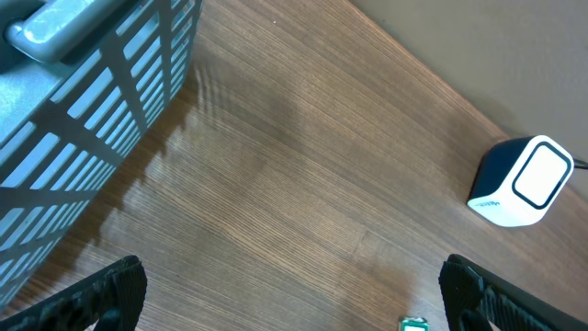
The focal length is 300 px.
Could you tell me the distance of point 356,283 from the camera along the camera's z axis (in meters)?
0.387

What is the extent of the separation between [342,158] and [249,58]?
0.180 m

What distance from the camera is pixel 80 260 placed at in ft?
0.974

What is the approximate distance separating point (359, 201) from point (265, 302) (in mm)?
176

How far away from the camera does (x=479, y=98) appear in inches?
19.34

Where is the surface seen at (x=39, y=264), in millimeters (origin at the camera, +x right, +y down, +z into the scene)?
(-235, 90, 271)

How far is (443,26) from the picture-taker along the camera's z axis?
415 millimetres

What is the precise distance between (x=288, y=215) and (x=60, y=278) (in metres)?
0.243

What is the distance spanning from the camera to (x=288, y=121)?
0.390m

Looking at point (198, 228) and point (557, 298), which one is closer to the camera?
point (198, 228)

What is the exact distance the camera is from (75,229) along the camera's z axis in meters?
0.300

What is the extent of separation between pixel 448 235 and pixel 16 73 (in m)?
0.495

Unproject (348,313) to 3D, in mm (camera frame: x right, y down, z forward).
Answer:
(69, 187, 378)

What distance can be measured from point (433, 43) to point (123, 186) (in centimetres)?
46.1

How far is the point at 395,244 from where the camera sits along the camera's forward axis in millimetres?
414

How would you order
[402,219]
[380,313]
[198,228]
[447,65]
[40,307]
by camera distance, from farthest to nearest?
[447,65]
[402,219]
[380,313]
[198,228]
[40,307]

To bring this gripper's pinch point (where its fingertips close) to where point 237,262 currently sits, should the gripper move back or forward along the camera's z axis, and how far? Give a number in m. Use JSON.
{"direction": "forward", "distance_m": 0.249}

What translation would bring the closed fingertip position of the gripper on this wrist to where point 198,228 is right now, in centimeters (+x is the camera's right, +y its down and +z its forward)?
(-10.7, 3.7, 24.2)

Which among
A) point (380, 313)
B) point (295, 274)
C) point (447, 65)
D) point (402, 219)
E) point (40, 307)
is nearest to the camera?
point (40, 307)

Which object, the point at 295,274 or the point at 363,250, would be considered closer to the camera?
the point at 295,274

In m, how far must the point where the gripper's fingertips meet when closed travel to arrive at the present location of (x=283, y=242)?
0.276

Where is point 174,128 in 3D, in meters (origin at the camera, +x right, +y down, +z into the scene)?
(-0.139, -0.044, 0.344)

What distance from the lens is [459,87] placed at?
0.490 metres

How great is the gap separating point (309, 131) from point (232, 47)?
0.146m

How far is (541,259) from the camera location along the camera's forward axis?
499 mm

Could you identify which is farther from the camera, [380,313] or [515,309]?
[380,313]

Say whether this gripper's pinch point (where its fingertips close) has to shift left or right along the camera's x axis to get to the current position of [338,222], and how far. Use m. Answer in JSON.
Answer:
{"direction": "right", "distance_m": 0.059}
